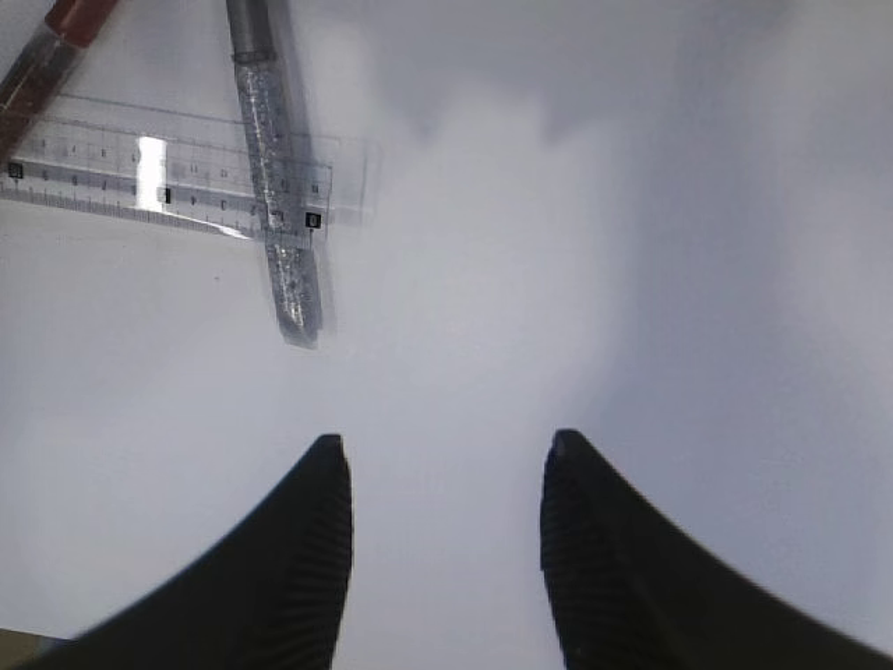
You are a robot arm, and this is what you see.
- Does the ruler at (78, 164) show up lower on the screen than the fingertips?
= no
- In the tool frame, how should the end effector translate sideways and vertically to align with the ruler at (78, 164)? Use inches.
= 4.7 to the left, then 0.8 up
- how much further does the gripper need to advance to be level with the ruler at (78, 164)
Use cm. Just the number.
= 13.6
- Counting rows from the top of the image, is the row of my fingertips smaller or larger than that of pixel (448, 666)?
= smaller
